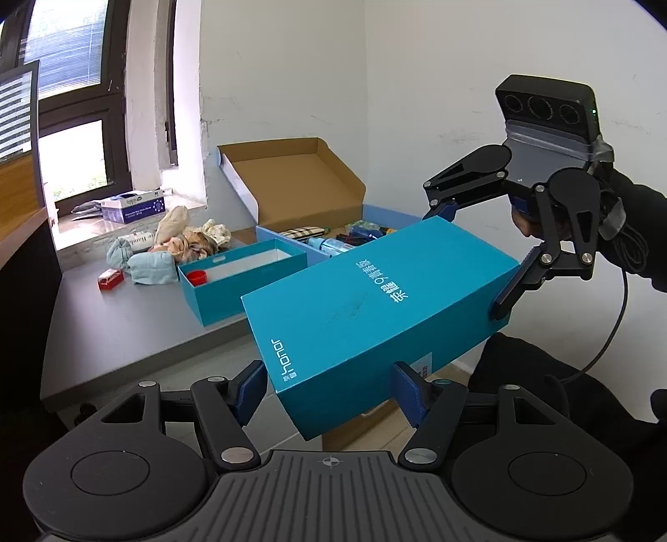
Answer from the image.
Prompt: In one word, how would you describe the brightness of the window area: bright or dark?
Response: Bright

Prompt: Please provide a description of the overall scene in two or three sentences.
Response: A black two-jawed gripper in the foreground is positioned at a printed box, while a second black gripper device, held by a person in dark clothing, grasps the same box from the right. Behind them, a grey work surface in the corner of a pale-walled room holds an open box of assorted items, a smaller open tray and some bundled cloths. A dark-framed window is visible on the left.

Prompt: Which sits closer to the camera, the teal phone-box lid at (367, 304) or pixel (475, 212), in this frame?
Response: The teal phone-box lid at (367, 304).

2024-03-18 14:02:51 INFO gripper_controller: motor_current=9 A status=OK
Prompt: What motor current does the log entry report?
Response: 9 A

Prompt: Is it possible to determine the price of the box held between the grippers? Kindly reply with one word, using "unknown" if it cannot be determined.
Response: Unknown

